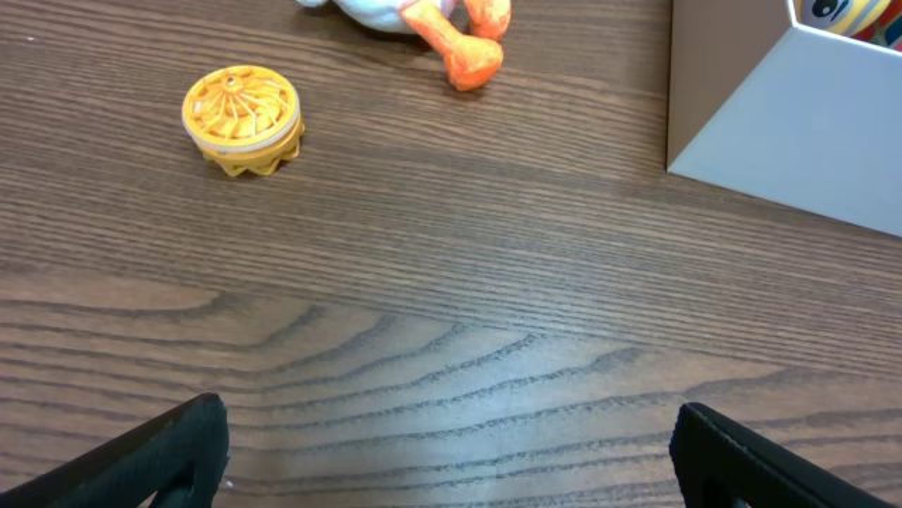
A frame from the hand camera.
Reading across the image the way English is read, which one comes later, the orange toy at pixel (471, 51) or the round yellow toy at pixel (243, 120)?
A. the round yellow toy
B. the orange toy
Answer: B
Suppose a tracker confused the two and placed the round yellow toy at pixel (243, 120) at the orange toy at pixel (471, 51)'s location. In the image, is its error toward the right or left?
A. right
B. left
Answer: A
